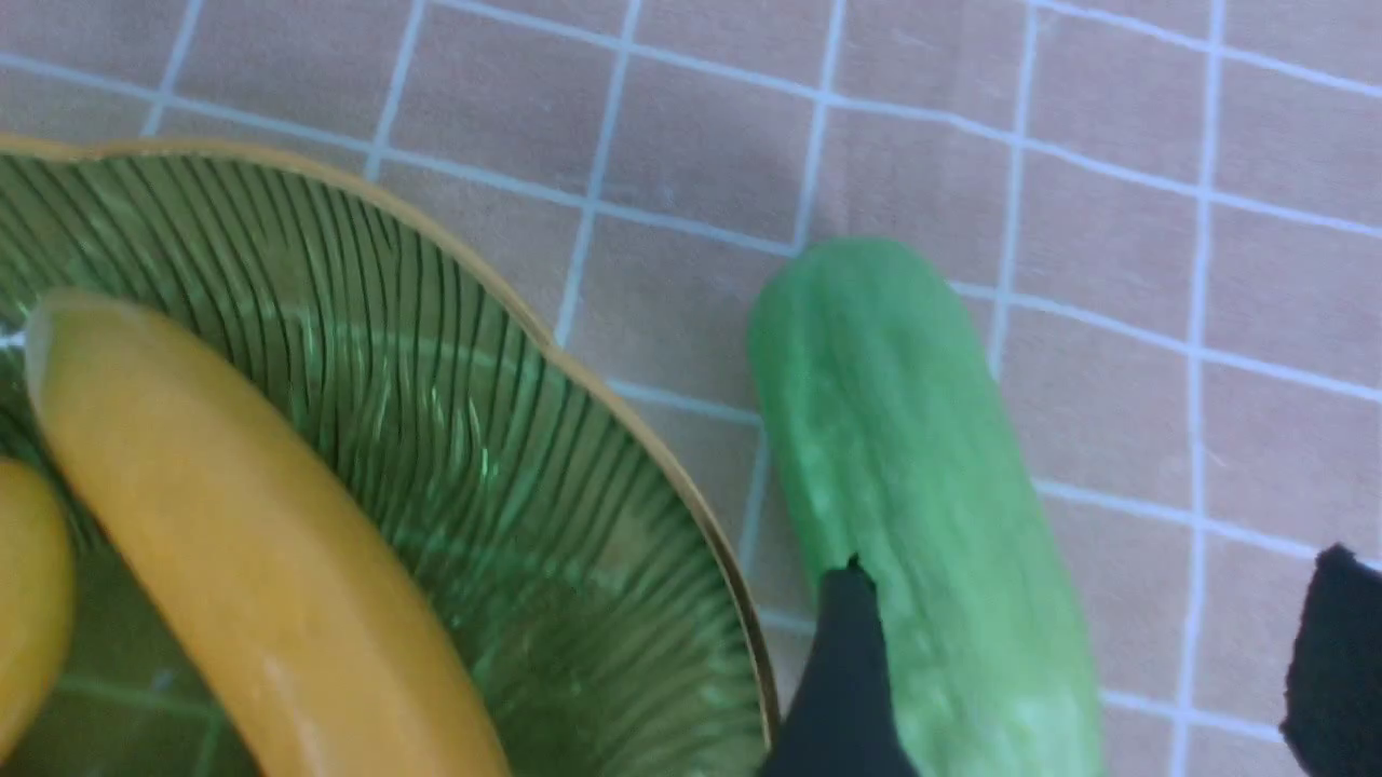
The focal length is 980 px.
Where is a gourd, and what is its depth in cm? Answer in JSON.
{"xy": [918, 487], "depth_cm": 17.0}
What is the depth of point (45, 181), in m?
0.181
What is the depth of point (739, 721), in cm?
17.2
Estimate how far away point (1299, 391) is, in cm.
22.6
